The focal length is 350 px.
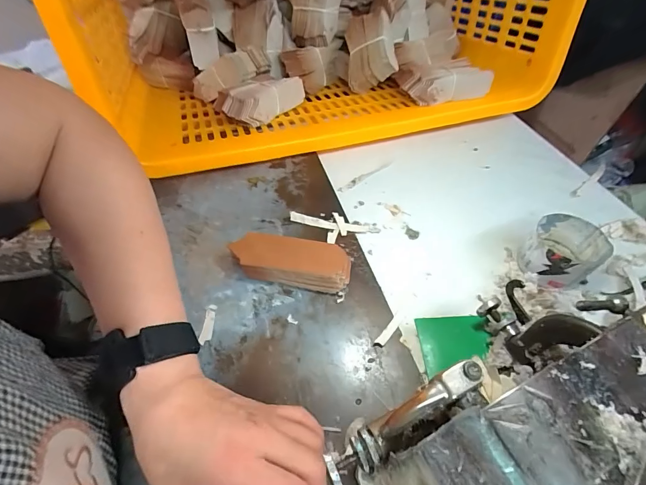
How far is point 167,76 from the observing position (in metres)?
0.580

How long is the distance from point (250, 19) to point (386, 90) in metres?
0.235

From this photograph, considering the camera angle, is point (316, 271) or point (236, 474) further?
point (316, 271)

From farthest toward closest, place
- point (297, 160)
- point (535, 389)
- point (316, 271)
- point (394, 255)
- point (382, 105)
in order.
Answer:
point (382, 105) > point (297, 160) > point (394, 255) > point (316, 271) > point (535, 389)

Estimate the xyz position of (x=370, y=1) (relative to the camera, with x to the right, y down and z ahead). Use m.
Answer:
(0.081, -0.414, 0.595)

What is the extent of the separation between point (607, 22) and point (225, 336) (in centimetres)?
164.8

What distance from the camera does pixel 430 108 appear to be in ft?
1.657

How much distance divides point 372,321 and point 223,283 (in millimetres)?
156

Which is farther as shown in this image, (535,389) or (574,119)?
(574,119)

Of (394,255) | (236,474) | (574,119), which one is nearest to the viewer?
(236,474)

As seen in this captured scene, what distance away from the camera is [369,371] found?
0.322m

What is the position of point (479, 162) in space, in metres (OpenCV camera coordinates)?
(0.226, -0.116, 0.502)

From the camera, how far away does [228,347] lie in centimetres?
32.9

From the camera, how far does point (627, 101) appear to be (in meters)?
1.143

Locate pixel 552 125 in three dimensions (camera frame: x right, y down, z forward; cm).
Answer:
(92.3, -47.1, 139.7)

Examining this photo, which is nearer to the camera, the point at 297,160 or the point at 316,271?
the point at 316,271

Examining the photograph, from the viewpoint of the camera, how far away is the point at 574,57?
50.64 inches

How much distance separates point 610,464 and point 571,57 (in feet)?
5.245

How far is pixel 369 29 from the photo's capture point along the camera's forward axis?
0.555m

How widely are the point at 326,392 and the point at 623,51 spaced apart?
1627mm

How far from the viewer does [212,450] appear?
0.210 meters

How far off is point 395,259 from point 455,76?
0.285m

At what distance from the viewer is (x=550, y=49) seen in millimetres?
486
